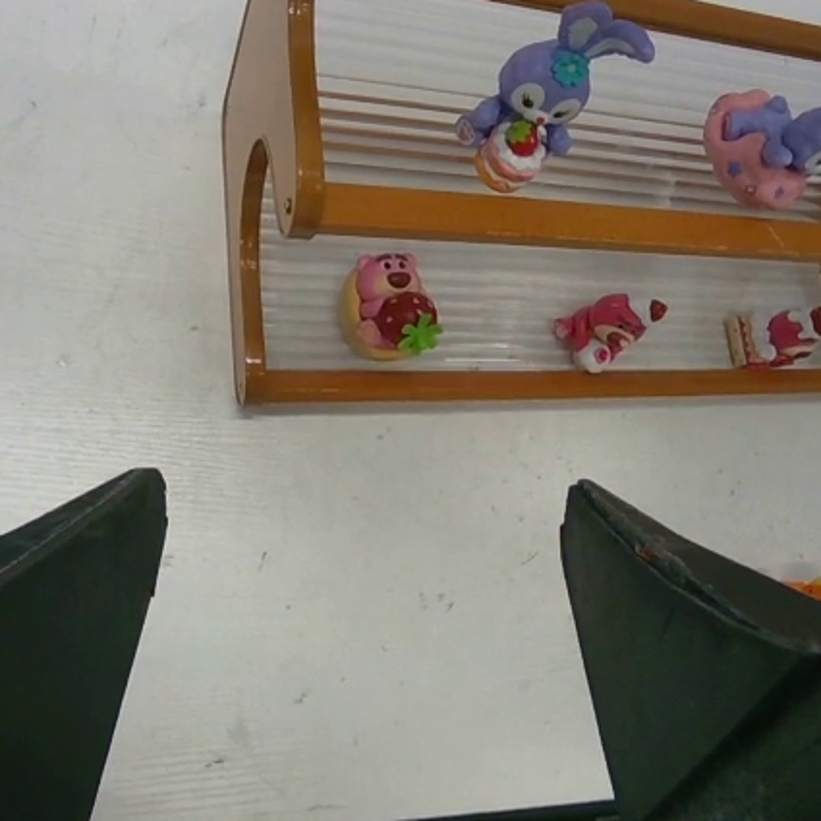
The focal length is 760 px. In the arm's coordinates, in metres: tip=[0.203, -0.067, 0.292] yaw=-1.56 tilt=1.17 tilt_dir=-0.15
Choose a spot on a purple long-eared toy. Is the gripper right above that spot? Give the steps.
Purple long-eared toy: at (541, 82)
Where the gripper would land: (206, 559)
Offset right in the picture ≈ 0.092 m
Offset up in the picture ≈ 0.171 m
Picture right, in the arm's axes = (cos(yaw), sin(yaw)) = (cos(-1.56), sin(-1.56)) = (0.011, -1.000)
Picture up, in the arm's axes = (-sin(yaw), cos(yaw)) = (1.000, 0.011)
Move = offset right × picture right + offset up × picture up = 0.092 × (0.011, -1.000) + 0.171 × (1.000, 0.011) = (0.172, -0.090) m
Goal = tip + move = (0.203, -0.067) + (0.172, -0.090) = (0.375, -0.157) m
Length of the move = √(0.172² + (-0.090)²) = 0.194 m
Lined up (within 0.02 m)? 0.194 ≥ 0.02, so no
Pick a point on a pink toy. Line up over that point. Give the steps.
Pink toy: at (607, 327)
Where the gripper would land: (206, 559)
Offset right in the picture ≈ 0.228 m
Offset up in the picture ≈ 0.144 m
Picture right, in the arm's axes = (cos(yaw), sin(yaw)) = (cos(-1.56), sin(-1.56)) = (0.011, -1.000)
Picture up, in the arm's axes = (-sin(yaw), cos(yaw)) = (1.000, 0.011)
Move = offset right × picture right + offset up × picture up = 0.228 × (0.011, -1.000) + 0.144 × (1.000, 0.011) = (0.147, -0.226) m
Goal = tip + move = (0.203, -0.067) + (0.147, -0.226) = (0.350, -0.293) m
Length of the move = √(0.147² + (-0.226)²) = 0.270 m
Lined up to begin with (within 0.02 m)? 0.270 ≥ 0.02, so no
